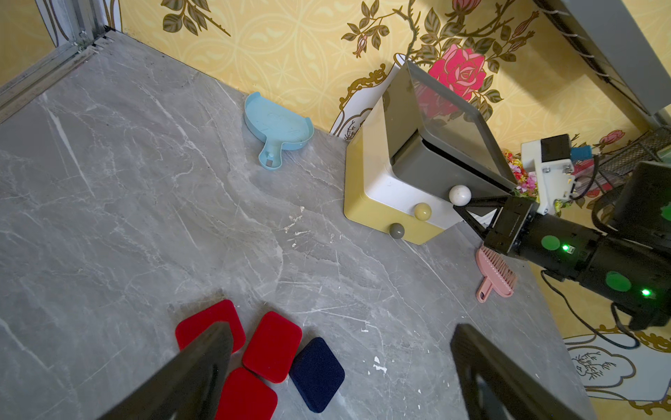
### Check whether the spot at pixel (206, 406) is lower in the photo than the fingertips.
Yes.

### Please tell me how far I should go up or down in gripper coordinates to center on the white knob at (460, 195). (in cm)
The gripper should go 6.0 centimetres down.

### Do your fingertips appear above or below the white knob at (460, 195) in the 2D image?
The fingertips appear below the white knob at (460, 195) in the 2D image.

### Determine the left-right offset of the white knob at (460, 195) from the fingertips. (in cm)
Approximately 18.3 centimetres to the right.

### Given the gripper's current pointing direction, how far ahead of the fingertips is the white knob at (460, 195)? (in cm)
About 25.3 centimetres along the axis.

